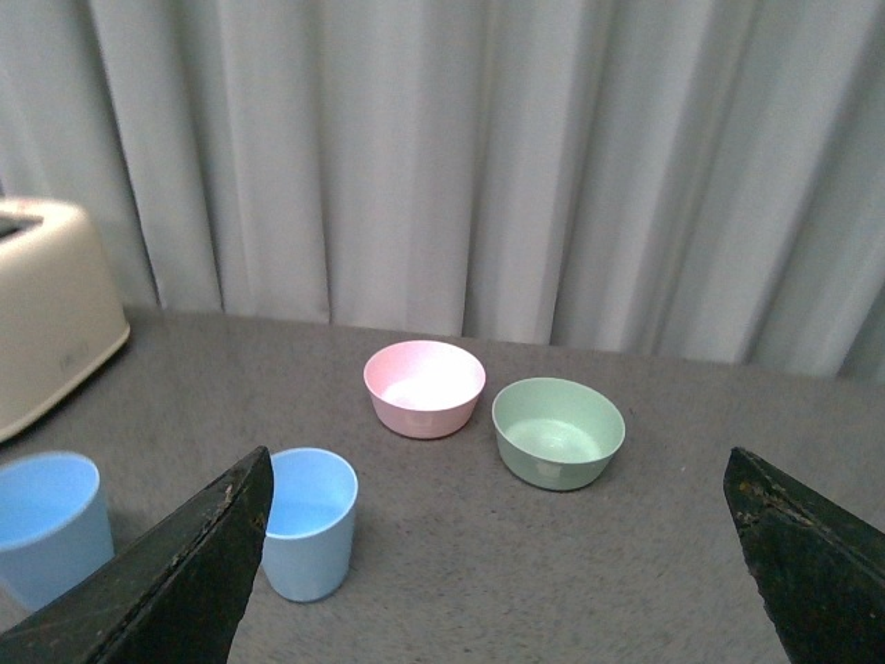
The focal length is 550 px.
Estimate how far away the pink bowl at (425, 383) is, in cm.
55.5
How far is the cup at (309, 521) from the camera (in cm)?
36.3
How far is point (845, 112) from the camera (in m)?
0.544
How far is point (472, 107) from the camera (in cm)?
57.1
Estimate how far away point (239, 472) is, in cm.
8.8
